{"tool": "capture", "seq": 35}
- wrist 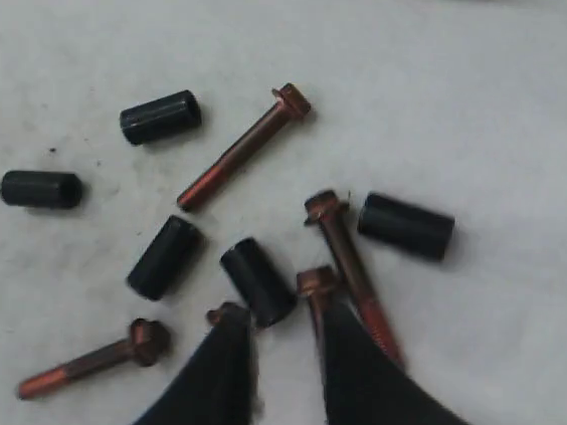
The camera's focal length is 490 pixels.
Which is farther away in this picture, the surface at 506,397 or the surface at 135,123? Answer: The surface at 135,123
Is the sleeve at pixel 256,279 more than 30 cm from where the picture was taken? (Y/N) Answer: N
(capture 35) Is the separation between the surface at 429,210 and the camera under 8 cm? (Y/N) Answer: N
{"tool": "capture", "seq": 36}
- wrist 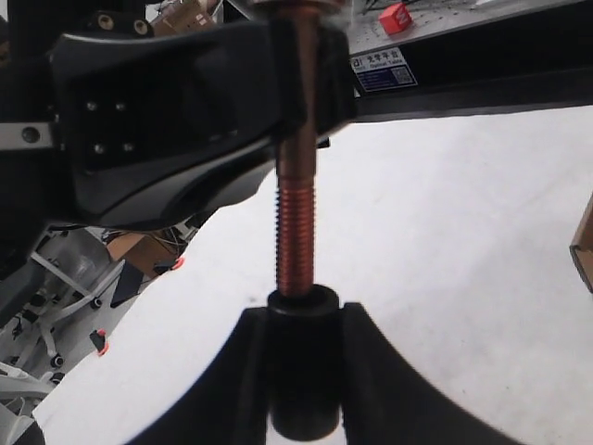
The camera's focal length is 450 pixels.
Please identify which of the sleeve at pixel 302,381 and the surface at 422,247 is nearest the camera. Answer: The sleeve at pixel 302,381
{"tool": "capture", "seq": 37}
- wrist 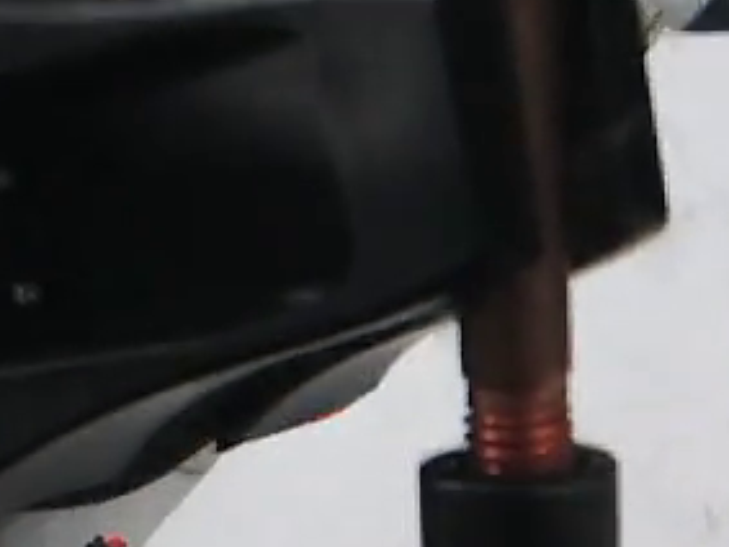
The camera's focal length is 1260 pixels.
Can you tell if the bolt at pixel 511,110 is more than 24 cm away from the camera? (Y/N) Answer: N
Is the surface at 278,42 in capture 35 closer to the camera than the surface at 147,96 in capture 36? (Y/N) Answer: N
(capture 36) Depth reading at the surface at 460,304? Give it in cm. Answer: 36.3 cm
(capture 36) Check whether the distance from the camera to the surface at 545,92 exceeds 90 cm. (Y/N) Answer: N
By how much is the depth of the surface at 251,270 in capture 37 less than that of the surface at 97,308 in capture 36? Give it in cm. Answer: 261.2 cm
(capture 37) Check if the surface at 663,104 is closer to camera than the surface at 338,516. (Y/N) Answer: N
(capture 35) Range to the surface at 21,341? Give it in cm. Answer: 24.2 cm
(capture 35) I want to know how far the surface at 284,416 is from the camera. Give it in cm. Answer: 20.3 cm
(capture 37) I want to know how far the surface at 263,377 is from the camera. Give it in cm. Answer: 14.6 cm
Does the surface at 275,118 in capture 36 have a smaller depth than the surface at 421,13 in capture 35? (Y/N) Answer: Y
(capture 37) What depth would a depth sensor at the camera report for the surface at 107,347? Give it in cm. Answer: 13.5 cm
